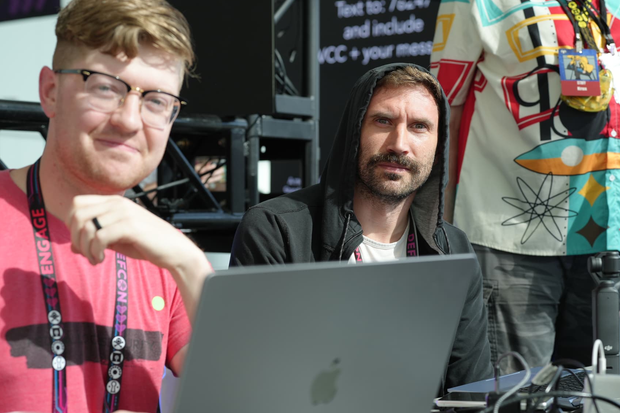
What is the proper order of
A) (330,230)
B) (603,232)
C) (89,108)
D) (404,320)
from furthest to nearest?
(603,232), (330,230), (89,108), (404,320)

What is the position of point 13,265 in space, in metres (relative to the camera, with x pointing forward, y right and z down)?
(1.08, -0.44, 0.09)

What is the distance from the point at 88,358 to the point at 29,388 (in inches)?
3.8

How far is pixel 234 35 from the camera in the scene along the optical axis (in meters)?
3.41

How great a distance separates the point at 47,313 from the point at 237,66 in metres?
2.46

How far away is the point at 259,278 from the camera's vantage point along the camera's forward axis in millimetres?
681

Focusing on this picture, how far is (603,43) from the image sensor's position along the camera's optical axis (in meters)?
2.30

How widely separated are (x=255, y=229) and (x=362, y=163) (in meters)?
0.36

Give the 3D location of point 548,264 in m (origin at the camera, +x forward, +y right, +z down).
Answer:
(2.25, 0.74, 0.18)

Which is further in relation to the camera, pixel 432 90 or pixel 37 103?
pixel 37 103

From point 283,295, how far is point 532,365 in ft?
5.59

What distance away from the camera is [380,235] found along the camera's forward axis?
1939 millimetres

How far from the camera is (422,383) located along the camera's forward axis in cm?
91

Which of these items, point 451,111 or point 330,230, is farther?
point 451,111

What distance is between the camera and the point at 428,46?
5.71 m

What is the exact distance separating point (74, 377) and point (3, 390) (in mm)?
98

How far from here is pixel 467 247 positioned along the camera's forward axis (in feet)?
6.70

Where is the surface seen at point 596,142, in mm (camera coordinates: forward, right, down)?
(2242, 885, -197)

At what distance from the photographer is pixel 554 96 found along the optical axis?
7.32ft

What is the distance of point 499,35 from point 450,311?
1590mm

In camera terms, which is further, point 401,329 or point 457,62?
point 457,62

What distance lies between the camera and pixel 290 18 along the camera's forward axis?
246 inches

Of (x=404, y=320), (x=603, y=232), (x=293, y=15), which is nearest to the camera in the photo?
(x=404, y=320)
